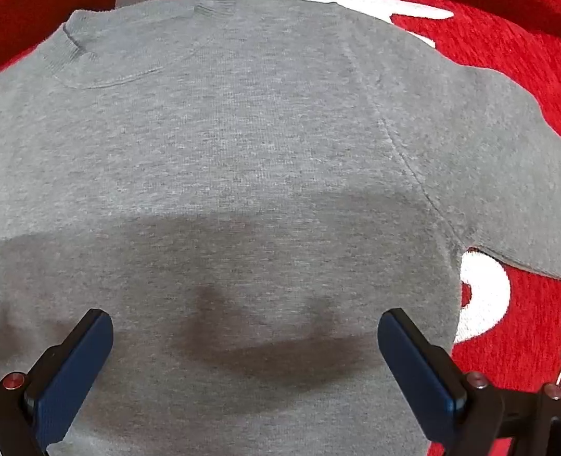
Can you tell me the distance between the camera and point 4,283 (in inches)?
6.35

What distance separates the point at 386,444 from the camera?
152 mm

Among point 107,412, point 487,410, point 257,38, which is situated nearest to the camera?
point 487,410

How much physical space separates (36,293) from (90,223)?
0.214 ft

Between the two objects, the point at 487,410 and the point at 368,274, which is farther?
the point at 368,274

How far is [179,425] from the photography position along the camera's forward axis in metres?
0.15

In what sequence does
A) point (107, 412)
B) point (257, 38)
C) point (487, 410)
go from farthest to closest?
point (257, 38) → point (107, 412) → point (487, 410)

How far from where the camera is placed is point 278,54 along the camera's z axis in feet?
0.63

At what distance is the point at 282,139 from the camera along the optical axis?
18.3cm

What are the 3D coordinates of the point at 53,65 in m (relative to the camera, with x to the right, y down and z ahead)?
(-0.186, -0.136, 0.189)

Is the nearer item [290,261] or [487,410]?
[487,410]

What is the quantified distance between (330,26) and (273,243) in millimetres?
160

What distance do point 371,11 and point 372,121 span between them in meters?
0.12

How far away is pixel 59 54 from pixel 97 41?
38 millimetres

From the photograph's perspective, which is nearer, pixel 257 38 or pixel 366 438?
pixel 366 438

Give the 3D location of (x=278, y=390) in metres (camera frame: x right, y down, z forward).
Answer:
(0.001, 0.089, 0.158)

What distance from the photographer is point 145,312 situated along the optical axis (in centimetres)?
16.4

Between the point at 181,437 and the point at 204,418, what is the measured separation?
0.80 inches

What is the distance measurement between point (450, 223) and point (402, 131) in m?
0.06

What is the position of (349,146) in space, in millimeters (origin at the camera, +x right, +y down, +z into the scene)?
(42, -48, 183)

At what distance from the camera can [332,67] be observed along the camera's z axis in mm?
191

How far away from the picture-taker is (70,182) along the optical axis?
0.576ft

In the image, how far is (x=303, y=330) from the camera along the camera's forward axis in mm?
164
